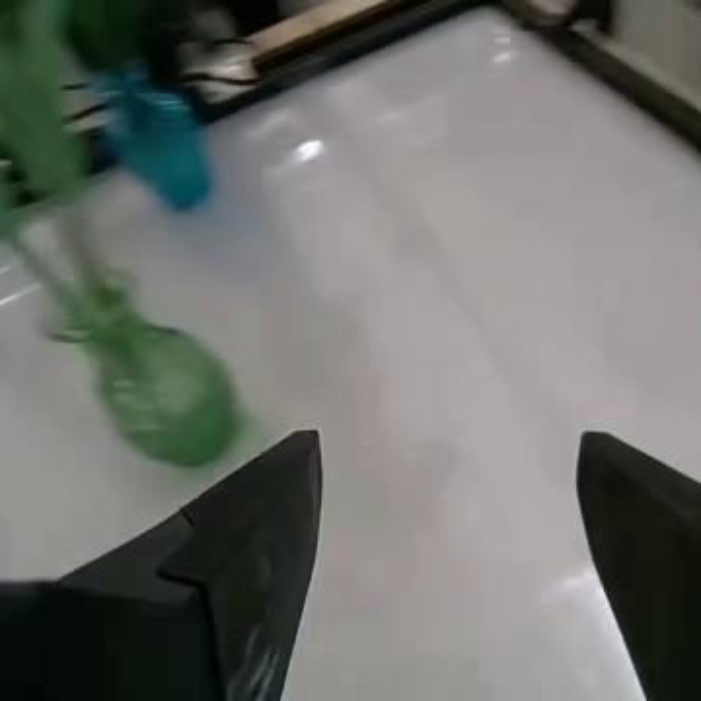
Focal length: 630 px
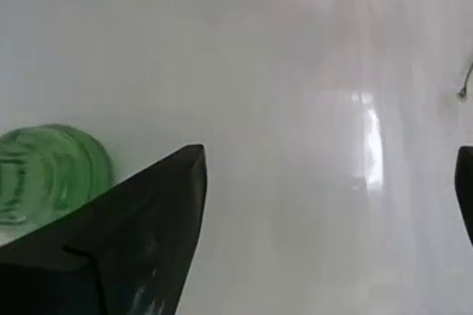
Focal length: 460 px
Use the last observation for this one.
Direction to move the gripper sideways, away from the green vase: right.
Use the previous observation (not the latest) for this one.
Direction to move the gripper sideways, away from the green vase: right.
